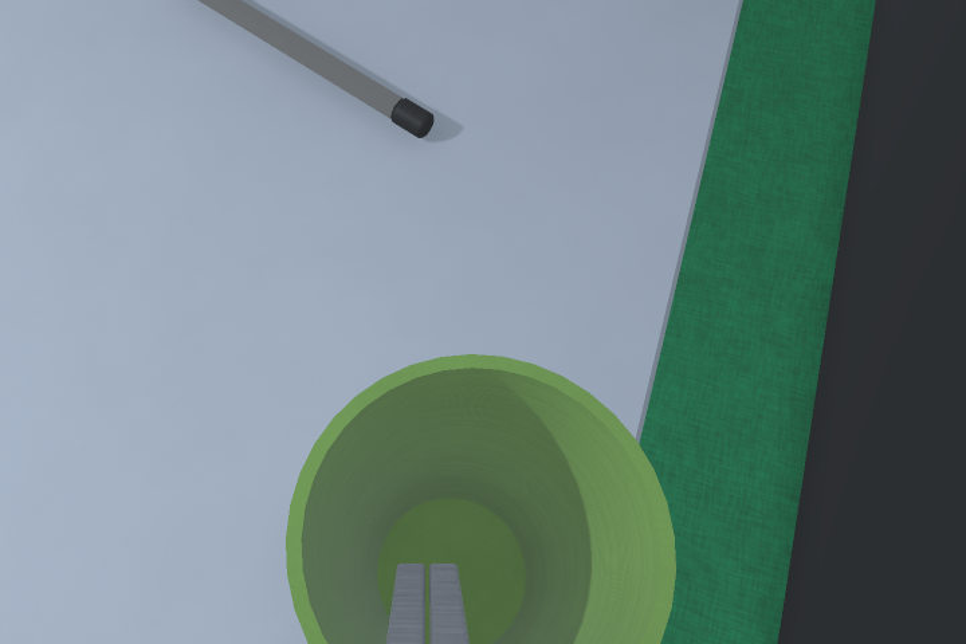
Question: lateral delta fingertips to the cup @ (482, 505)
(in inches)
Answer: right by 0.7 in

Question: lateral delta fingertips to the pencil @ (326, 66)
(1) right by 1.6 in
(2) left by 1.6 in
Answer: 2

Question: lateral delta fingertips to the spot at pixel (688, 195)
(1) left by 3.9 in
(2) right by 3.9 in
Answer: 2

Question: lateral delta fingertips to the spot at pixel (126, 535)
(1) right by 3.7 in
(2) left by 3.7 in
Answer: 2

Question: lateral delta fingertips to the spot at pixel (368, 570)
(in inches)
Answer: left by 0.6 in

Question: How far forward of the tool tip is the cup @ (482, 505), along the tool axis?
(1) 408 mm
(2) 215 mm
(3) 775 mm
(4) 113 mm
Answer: 4

